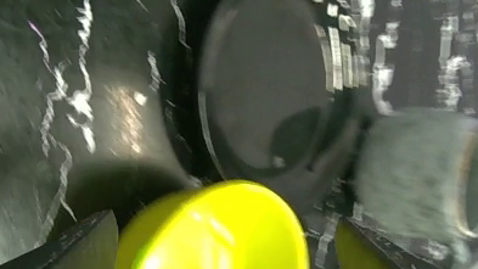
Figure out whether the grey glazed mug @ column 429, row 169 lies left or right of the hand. right
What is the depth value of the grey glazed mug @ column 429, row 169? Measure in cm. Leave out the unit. 30.7
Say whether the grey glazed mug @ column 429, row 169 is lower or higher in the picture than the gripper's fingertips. higher
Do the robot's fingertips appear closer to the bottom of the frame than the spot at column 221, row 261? no
